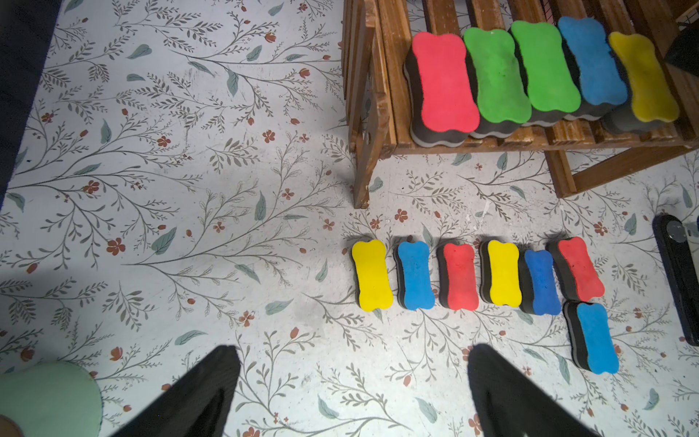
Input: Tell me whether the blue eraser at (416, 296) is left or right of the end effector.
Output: Right.
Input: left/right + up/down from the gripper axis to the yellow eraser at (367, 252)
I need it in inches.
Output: Right by 0.8 in, down by 2.7 in.
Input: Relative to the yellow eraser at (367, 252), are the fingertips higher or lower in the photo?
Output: Lower.
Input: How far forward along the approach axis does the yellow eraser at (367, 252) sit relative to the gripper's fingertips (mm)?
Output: 169 mm.
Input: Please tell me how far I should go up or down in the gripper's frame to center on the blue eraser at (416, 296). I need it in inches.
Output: Down by 4.2 in.
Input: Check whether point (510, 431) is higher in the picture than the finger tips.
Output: No.
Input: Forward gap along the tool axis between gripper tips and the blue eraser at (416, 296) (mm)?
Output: 143 mm.
